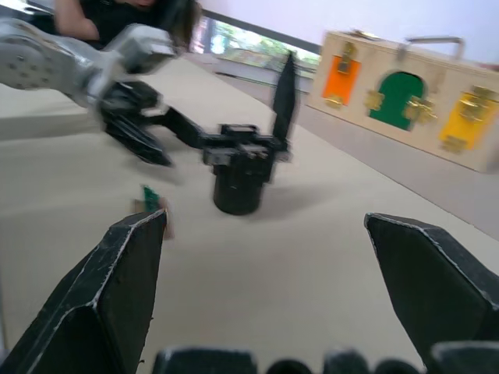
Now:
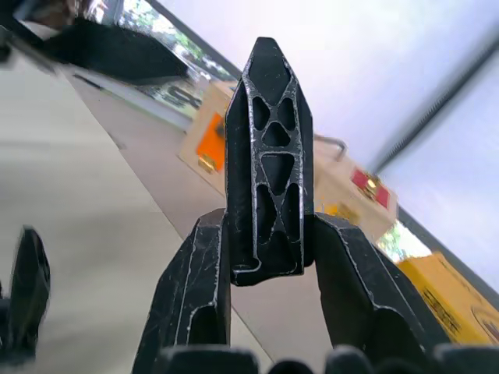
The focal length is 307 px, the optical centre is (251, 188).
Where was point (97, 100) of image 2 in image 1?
[236, 83]
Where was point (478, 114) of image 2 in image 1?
out of view
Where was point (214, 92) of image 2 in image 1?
[330, 38]
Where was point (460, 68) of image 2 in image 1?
out of view
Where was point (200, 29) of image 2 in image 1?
[285, 28]
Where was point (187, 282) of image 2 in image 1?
on the gripper
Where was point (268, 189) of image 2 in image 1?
moved
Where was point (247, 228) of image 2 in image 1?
moved
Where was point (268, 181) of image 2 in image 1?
moved
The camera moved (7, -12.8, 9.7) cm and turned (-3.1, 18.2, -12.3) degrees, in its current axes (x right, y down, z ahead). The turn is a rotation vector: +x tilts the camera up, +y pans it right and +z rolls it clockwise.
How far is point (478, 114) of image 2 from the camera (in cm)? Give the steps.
Match in image 1: out of view, so can't triangulate
Depth by eye ~ 61.8 cm
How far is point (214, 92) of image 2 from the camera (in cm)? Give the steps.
Match in image 1: (330, 38)
Lens distortion: small
Without the rotation = (330, 38) rotated by (3.1, -18.2, 12.3) degrees = (263, 34)
Parallax in y = 34 - 92 = -58 px
Pixels from centre = 34 - 188 = -154 px
Depth = (focal length * move down - pixels from centre * move ahead) / parallax = (307 * (-12.8) - (-154) * 9.7) / (-58) = (-3929.6 - (-1493.8)) / (-58) = -2435.8 / (-58) = 42.0 cm
